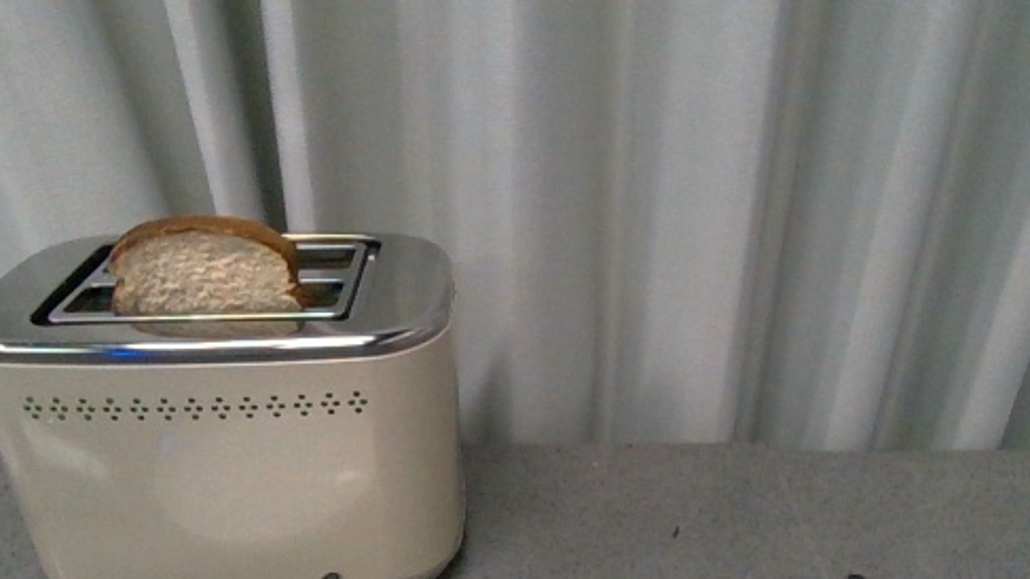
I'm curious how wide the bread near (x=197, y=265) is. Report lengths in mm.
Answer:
50 mm
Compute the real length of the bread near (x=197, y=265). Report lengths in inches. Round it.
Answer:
4 in
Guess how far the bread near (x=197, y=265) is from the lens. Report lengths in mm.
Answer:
413 mm
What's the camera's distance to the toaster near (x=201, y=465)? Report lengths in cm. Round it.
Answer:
43 cm
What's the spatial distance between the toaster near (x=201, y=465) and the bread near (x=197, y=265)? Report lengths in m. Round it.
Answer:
0.10 m
